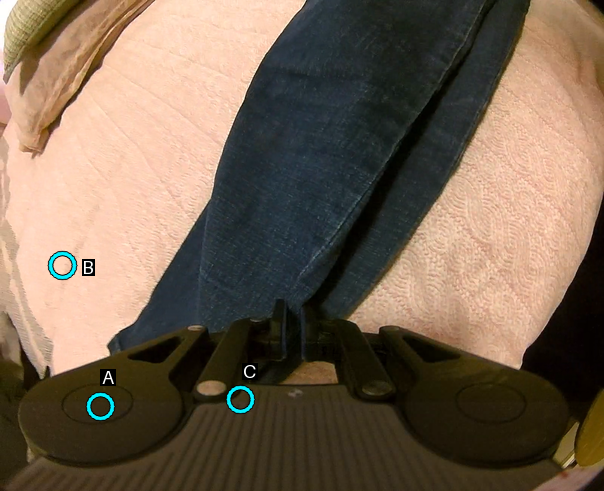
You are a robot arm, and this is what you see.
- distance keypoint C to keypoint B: 0.437 metres.
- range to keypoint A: 0.046 metres.
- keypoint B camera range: 0.315 metres.
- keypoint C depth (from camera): 0.059 metres.
